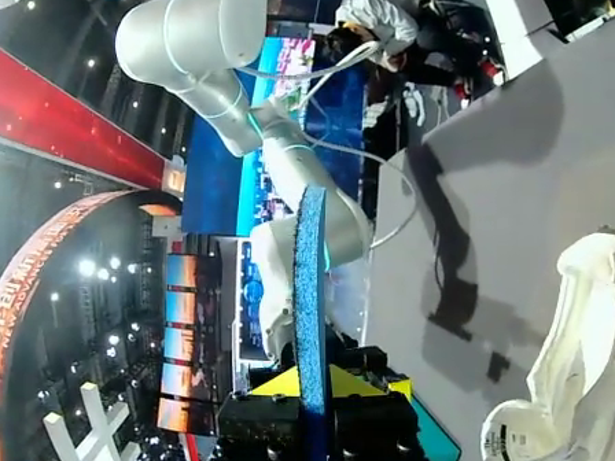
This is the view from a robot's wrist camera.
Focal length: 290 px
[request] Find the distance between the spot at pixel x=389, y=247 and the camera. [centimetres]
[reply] 81.9cm
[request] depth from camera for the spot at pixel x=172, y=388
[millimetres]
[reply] 5620mm
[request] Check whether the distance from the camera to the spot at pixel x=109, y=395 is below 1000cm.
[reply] yep
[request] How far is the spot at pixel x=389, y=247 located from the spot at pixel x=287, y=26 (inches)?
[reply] 191.5in
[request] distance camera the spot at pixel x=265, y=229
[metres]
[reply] 0.403m
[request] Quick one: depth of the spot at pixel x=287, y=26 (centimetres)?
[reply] 408.0cm
